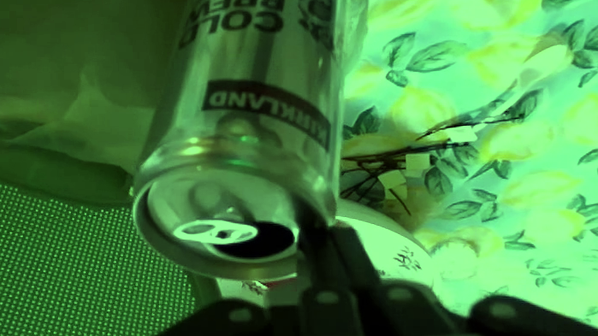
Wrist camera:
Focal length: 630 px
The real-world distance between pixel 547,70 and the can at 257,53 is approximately 0.512 m.
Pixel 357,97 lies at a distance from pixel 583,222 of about 0.348 m.
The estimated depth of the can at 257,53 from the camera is 0.171 m.
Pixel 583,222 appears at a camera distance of 0.809 m.
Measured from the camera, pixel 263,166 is 0.154 m away.
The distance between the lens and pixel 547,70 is 0.620 m.
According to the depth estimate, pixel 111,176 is 0.397 m from the camera.
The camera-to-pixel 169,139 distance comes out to 0.160 m.
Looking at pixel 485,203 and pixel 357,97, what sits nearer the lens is pixel 357,97.
